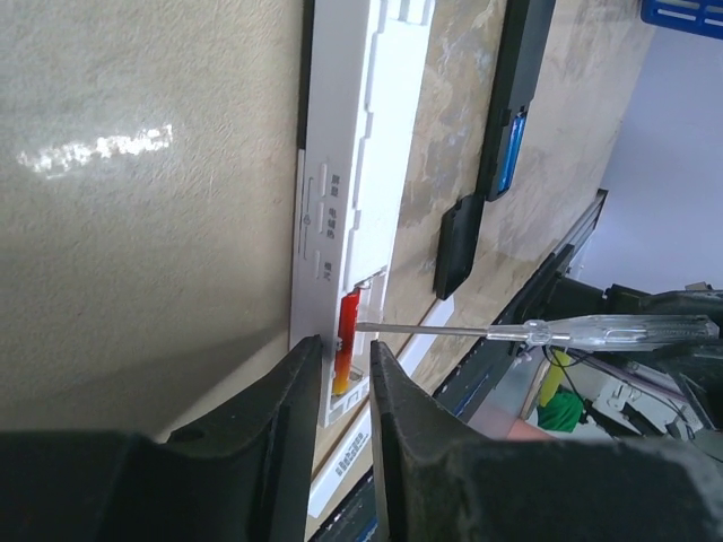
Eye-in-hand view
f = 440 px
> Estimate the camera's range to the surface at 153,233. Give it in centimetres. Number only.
10.2
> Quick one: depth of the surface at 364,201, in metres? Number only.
0.127
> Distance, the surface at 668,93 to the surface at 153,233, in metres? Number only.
0.736
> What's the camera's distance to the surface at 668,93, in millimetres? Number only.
612
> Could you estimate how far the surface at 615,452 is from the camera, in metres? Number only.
0.033
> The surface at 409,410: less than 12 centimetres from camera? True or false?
true
